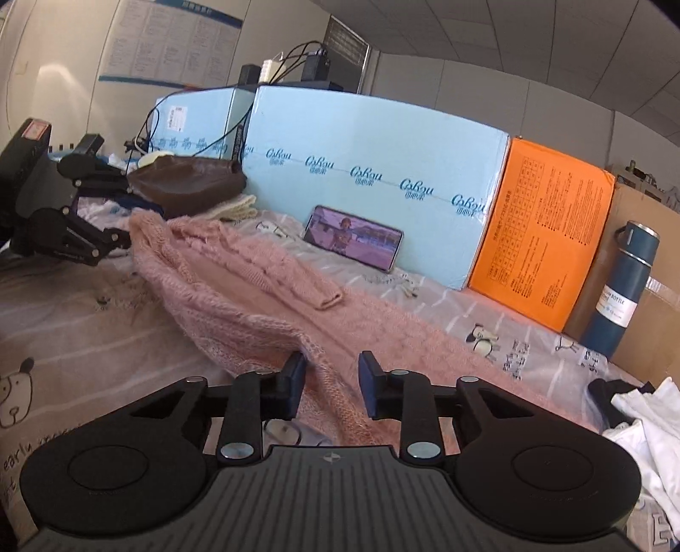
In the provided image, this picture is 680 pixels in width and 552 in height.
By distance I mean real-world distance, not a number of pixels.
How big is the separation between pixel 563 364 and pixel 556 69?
152.95 inches

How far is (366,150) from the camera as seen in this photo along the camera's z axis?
0.505m

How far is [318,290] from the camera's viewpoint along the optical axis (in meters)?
0.336

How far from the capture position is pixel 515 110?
3.081 m

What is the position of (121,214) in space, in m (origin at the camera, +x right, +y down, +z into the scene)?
(-0.369, -0.122, 0.470)

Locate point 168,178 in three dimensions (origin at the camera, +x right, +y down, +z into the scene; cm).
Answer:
(-31.0, -20.1, 53.7)

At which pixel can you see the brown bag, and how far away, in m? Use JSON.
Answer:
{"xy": [186, 187], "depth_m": 0.503}

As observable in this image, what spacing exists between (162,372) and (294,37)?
364.6 centimetres

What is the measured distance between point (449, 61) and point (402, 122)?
427.8 cm

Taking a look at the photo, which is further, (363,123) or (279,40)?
(279,40)

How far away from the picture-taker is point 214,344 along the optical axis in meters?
0.170

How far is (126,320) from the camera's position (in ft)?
0.766

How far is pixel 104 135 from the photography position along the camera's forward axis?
5.634 feet

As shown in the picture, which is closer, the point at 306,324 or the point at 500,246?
the point at 306,324

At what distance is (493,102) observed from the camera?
3.217m

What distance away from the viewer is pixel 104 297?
254 millimetres

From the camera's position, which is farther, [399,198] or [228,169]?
[228,169]

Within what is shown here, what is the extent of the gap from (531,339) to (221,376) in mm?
384
